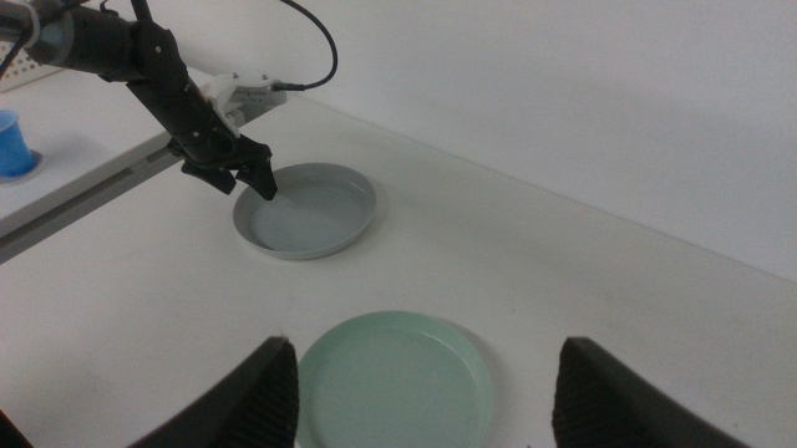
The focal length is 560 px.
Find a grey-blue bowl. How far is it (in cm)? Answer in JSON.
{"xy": [305, 213], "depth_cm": 73.5}
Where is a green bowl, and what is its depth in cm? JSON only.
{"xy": [397, 372], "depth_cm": 53.6}
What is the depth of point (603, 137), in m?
0.65
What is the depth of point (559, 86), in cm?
64.7
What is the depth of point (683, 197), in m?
0.63
